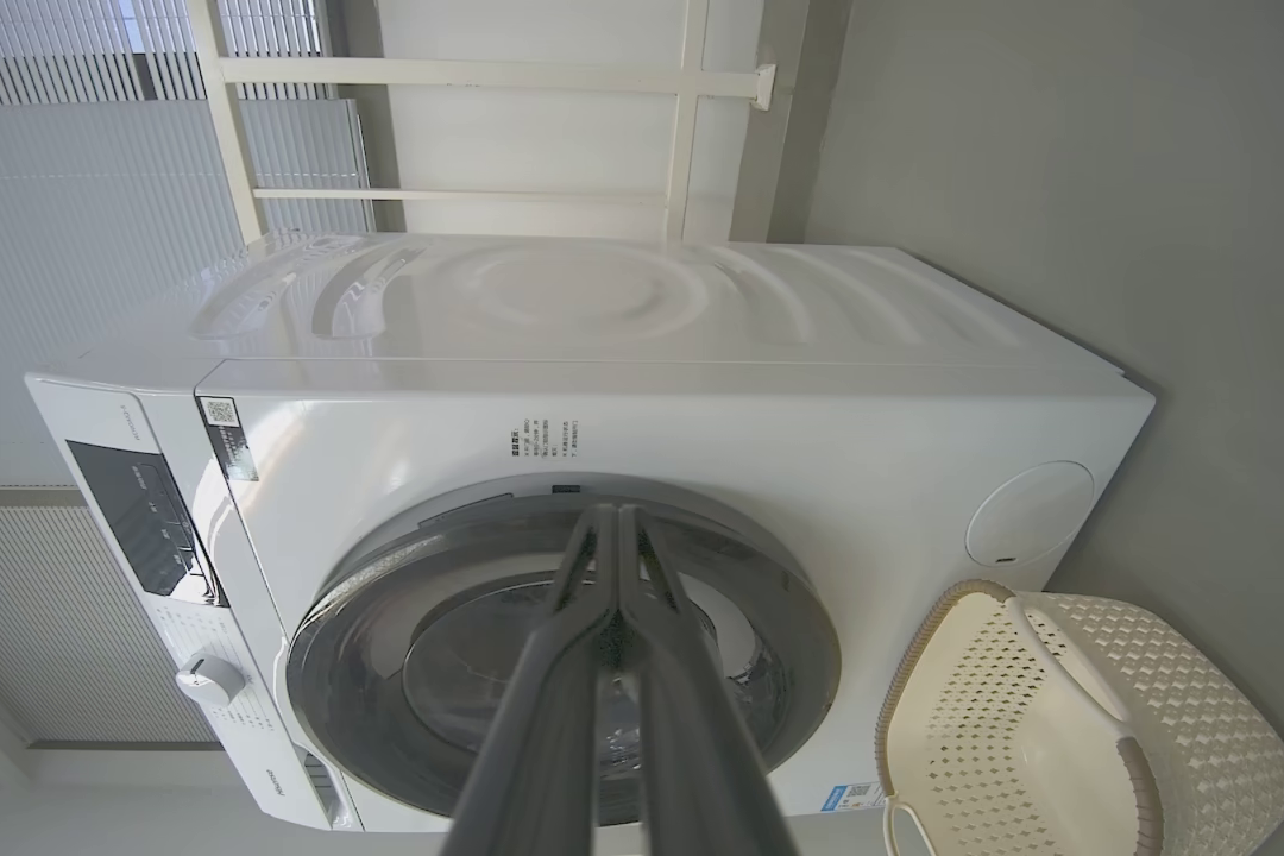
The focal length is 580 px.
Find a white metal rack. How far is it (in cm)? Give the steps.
Pixel: (687, 79)
Edge pixels: (213, 121), (694, 121)
Size in pixels = 694 - 213 = 481 px
True size ~ 79.3 cm
Distance from the camera = focal length * true size / size in pixels = 580 * 79.3 / 481 = 95.6 cm
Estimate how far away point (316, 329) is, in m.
0.446
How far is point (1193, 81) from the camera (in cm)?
37.4
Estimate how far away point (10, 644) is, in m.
1.529
